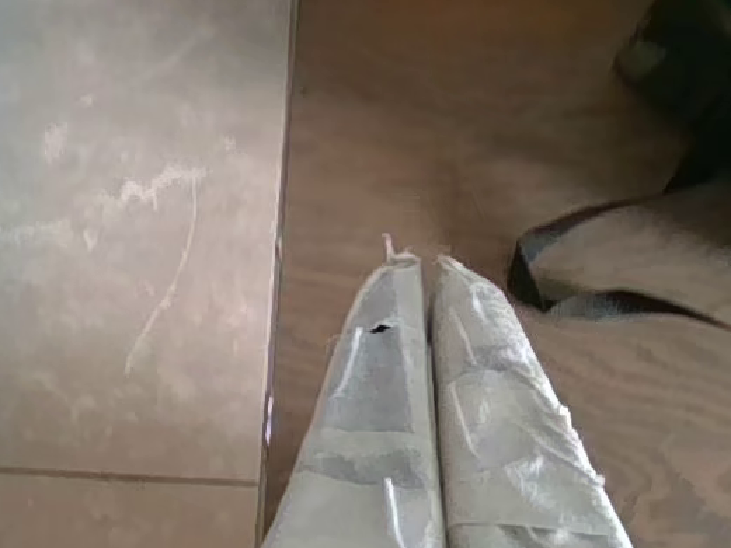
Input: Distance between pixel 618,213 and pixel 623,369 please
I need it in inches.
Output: ~4.8 inches.
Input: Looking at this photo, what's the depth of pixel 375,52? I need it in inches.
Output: ~29.1 inches.
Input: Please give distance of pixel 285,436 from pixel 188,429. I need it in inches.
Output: ~2.8 inches.
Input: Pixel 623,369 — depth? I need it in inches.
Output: ~26.6 inches.
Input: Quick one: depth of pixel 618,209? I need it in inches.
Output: ~27.8 inches.
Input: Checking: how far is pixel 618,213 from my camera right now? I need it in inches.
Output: ~27.8 inches.
